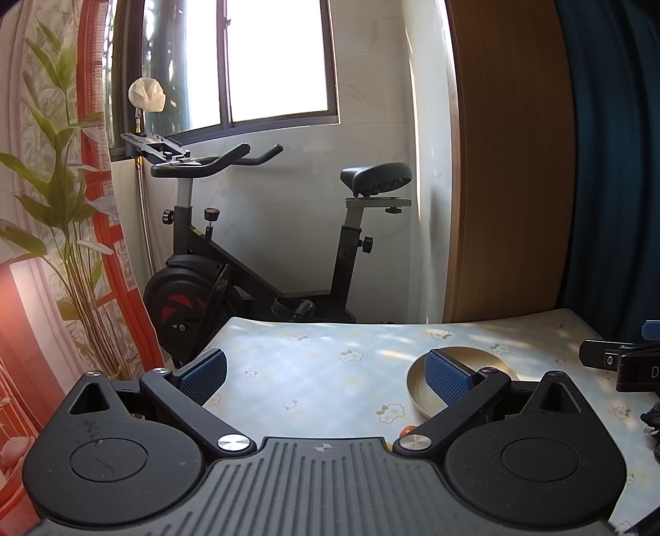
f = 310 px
<question>i need the depth for point (196, 288)
(Unit: mm)</question>
<answer>1043</answer>
<question>From the camera, how far is point (380, 329), in mm?</question>
<answer>667</answer>
<question>how far away is point (525, 73) from the camera in this shot
(Unit: mm)</question>
<answer>444</answer>
<question>How far does point (562, 246) lie from the point of view of this shot, in mm?</question>
<answer>589</answer>
<question>From this vantage point, how far off is point (170, 96), in mm?</question>
<answer>1121</answer>
